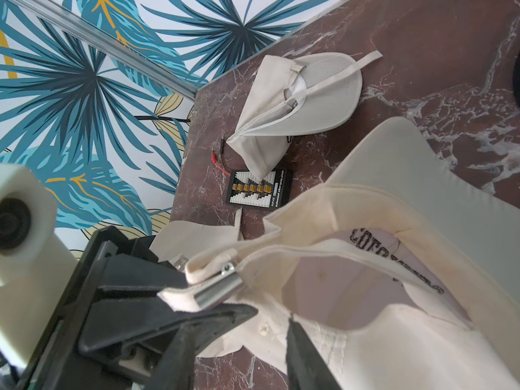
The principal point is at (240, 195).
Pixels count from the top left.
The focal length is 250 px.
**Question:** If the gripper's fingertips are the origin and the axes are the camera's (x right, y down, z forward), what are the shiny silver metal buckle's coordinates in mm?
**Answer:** (-9, -12, 17)

